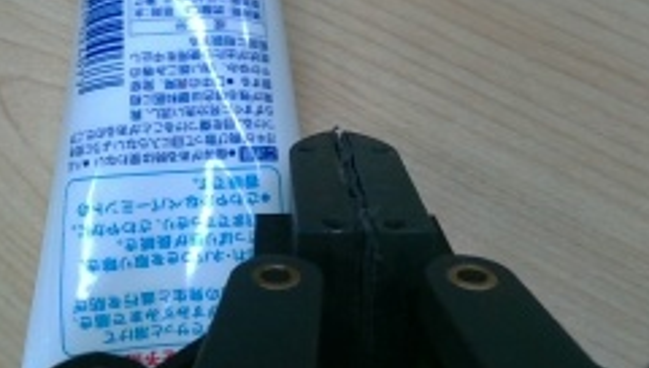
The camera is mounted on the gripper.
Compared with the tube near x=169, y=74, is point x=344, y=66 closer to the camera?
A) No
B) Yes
A

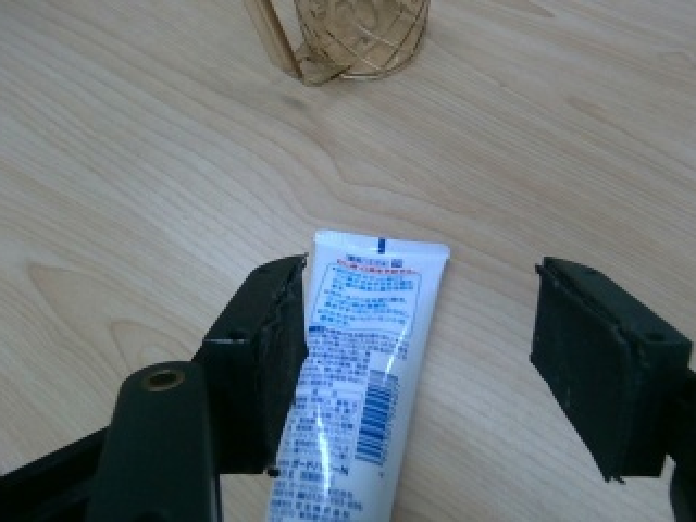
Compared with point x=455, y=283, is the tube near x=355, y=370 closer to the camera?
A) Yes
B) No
A

